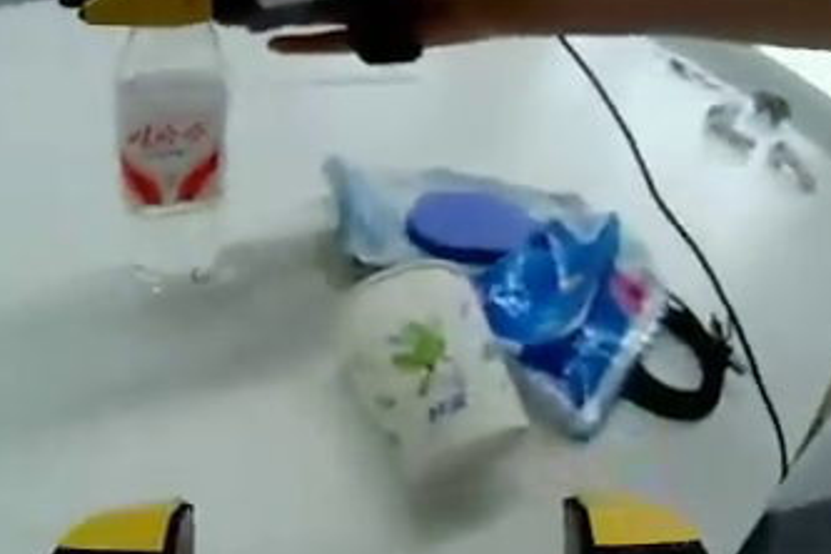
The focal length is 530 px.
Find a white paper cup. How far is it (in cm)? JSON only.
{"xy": [422, 365], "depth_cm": 20.3}
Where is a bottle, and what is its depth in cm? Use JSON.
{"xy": [173, 96], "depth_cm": 20.3}
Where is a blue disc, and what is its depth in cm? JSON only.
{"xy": [455, 225], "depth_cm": 35.8}
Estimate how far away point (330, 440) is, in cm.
23.4
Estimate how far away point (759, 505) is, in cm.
22.9
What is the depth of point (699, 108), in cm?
96.1
